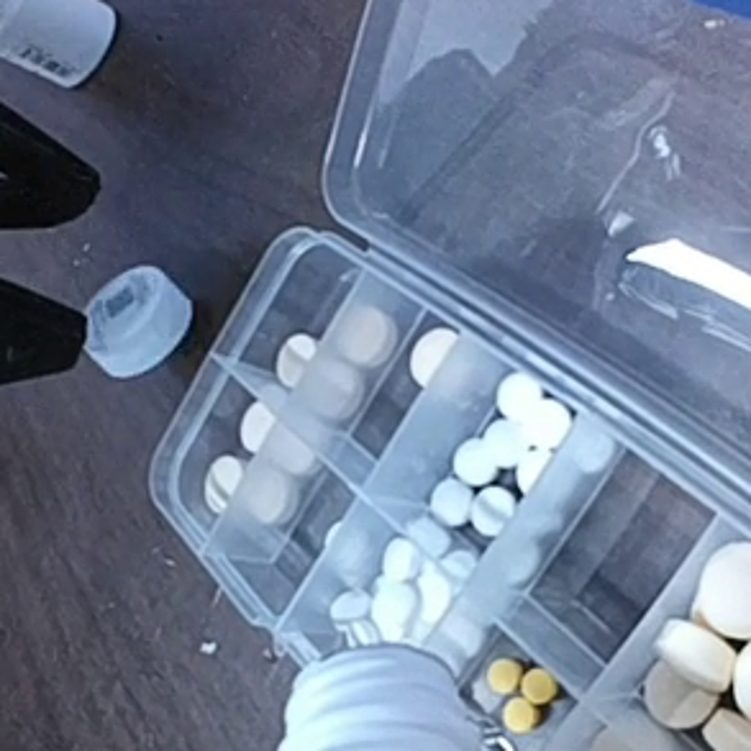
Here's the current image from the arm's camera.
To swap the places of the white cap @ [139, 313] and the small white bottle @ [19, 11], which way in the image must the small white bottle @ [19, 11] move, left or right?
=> right
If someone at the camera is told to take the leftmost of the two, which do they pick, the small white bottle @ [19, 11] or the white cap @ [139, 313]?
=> the small white bottle
